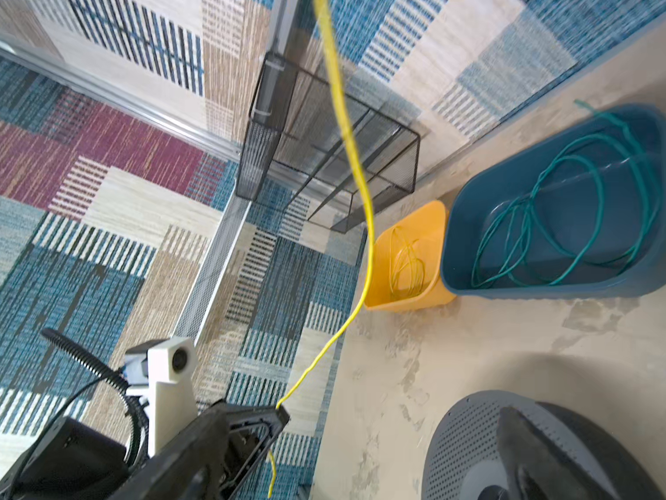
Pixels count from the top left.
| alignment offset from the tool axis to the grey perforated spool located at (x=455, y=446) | right: 10 centimetres, down: 21 centimetres |
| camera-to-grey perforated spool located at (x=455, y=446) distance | 30 centimetres |
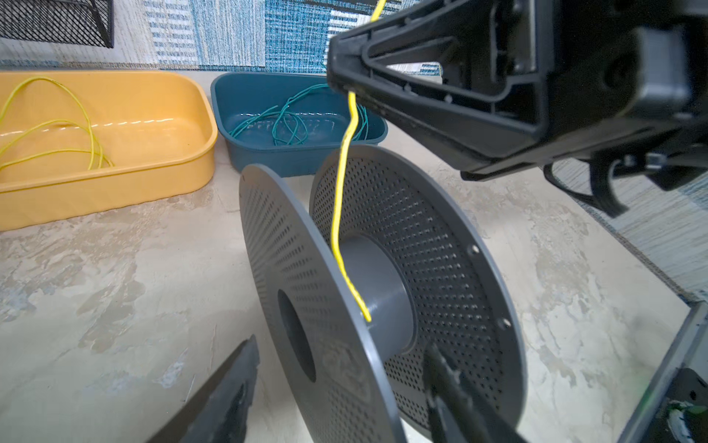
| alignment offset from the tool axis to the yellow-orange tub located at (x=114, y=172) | left: 21 centimetres, up: 2 centimetres |
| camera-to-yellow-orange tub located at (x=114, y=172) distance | 23 centimetres |
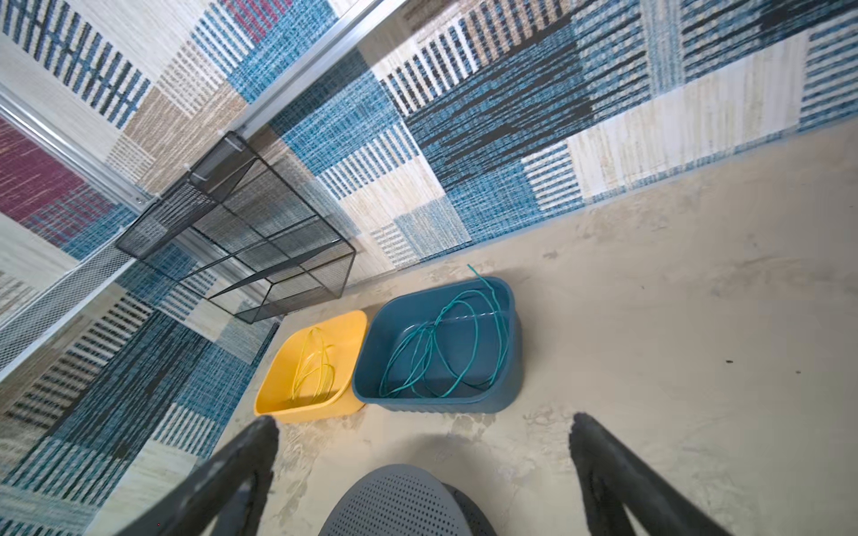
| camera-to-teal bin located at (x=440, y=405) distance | 34 centimetres |
